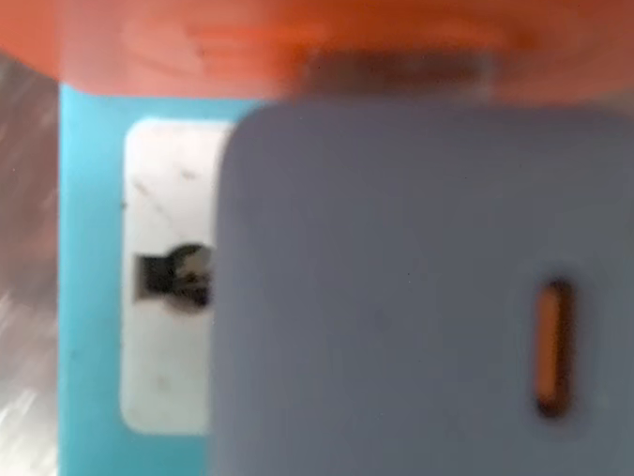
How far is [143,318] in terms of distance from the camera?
0.072m

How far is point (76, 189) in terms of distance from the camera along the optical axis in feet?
0.230

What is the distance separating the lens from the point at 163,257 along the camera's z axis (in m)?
0.071

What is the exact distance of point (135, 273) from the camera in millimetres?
71
